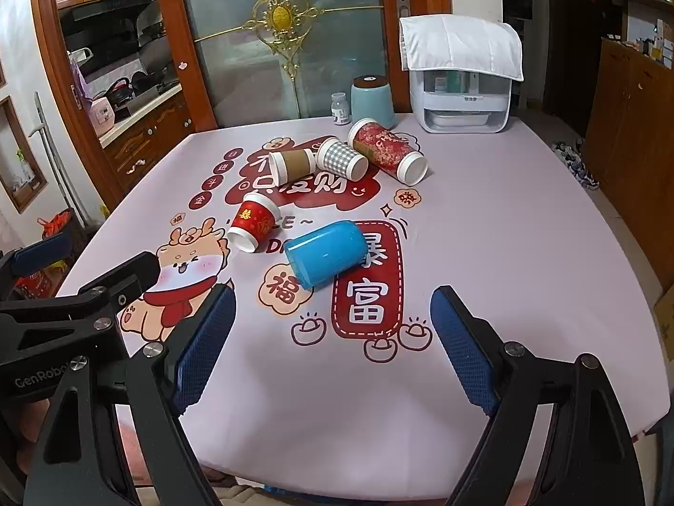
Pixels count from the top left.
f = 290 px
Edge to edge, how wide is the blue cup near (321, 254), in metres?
about 0.066m
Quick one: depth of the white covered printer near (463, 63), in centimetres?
about 54.9cm
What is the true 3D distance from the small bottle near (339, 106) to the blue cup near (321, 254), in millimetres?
about 536mm
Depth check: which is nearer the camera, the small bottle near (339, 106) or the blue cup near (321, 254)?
the blue cup
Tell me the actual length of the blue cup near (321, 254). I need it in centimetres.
about 10.6cm
